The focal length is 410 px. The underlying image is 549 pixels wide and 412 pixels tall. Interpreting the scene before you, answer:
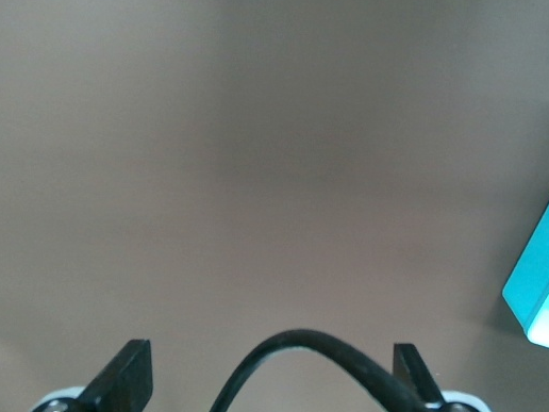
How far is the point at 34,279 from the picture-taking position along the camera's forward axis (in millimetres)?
645

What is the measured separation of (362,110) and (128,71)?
30.2 cm

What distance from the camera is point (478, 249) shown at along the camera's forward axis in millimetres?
564

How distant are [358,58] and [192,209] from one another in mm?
299

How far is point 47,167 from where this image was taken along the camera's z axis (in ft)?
1.921

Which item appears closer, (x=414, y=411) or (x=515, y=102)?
(x=414, y=411)

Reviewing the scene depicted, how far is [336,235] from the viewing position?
577 millimetres

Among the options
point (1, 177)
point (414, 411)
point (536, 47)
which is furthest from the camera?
point (1, 177)

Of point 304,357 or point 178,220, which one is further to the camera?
point 304,357

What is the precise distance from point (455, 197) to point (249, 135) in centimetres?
29.0

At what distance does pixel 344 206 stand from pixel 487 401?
413mm

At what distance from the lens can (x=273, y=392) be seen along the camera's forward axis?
2.205ft

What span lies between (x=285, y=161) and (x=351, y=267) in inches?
7.16

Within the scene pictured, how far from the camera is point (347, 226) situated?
57.1cm

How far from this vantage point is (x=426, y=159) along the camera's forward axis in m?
0.531

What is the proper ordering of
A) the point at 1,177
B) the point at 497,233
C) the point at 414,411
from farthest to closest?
the point at 1,177 > the point at 497,233 > the point at 414,411

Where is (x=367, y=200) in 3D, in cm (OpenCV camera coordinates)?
(12.8, -0.7, 55.6)

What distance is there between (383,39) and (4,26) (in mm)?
471

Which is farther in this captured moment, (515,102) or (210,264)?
(210,264)

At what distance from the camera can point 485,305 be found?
590 millimetres

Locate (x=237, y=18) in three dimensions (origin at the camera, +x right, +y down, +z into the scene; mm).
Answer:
(-44, -228, 500)

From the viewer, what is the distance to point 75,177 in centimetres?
58.6

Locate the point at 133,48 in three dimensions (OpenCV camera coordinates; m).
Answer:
(-0.176, -0.197, 0.523)
